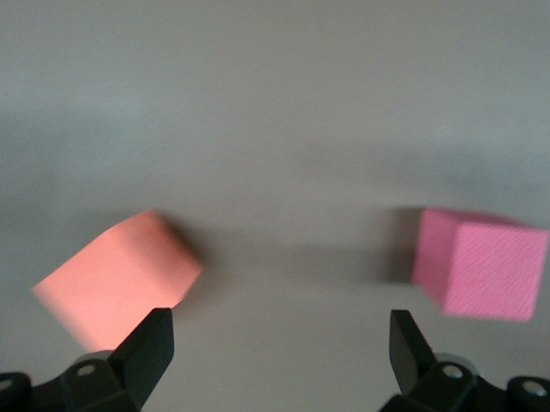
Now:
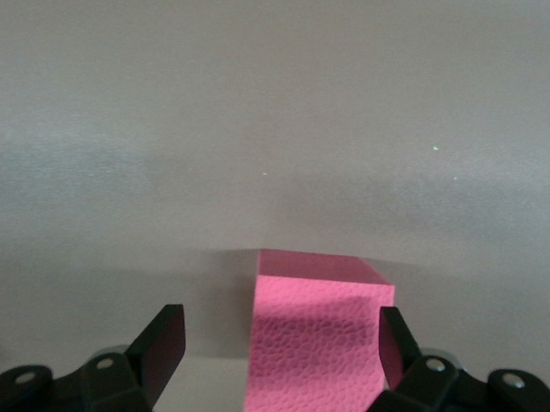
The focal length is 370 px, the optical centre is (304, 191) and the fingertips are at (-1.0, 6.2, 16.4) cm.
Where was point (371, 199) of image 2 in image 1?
[507, 171]
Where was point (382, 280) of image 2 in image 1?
[538, 227]
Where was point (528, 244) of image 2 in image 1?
out of view
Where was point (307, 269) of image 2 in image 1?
[479, 220]
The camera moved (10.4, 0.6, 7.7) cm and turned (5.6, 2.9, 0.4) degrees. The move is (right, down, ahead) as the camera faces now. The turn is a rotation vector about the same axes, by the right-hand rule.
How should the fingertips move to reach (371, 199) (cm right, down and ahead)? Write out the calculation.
Match in image 1: (507, 171)
Lens distortion: small
With the camera's turn undone = (507, 171) rotated by (-5.6, -2.9, -0.4) degrees = (483, 206)
Shift in x = 483 - 371 = 112 px
Pixels from centre = 483 - 304 = 179 px
Depth = (focal length * move right - pixels from centre * move ahead) / shift = (370 * 10.4 - 179 * 7.7) / 112 = (3848 - 1378.3) / 112 = 2469.7 / 112 = 22.1 cm
Right of the camera = (x - centre x) * depth / focal length = (371 - 304) * 22.1 / 370 = 4.0 cm
Down from the camera = (y - centre y) * depth / focal length = (199 - 191) * 22.1 / 370 = 0.5 cm
Offset = (right, down, depth) - fingertips = (4.0, 0.5, 22.1) - (-1.0, 6.2, 16.4) = (5.0, -5.7, 5.7) cm
Is that point where the fingertips would close? no
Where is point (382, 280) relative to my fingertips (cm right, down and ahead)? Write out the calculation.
Match in image 1: (538, 227)
Lens distortion: small
With the camera's turn undone = (538, 227) rotated by (-5.6, -2.9, -0.4) degrees = (516, 261)
Shift in x = 516 - 382 = 134 px
Pixels from centre = 516 - 304 = 212 px
Depth = (focal length * move right - pixels from centre * move ahead) / shift = (370 * 10.4 - 212 * 7.7) / 134 = (3848 - 1632.4) / 134 = 2215.6 / 134 = 16.5 cm
Right of the camera = (x - centre x) * depth / focal length = (382 - 304) * 16.5 / 370 = 3.5 cm
Down from the camera = (y - centre y) * depth / focal length = (280 - 191) * 16.5 / 370 = 4.0 cm
Offset = (right, down, depth) - fingertips = (3.5, 4.0, 16.5) - (-1.0, 6.2, 16.4) = (4.5, -2.2, 0.1) cm
Is that point where the fingertips would close? no
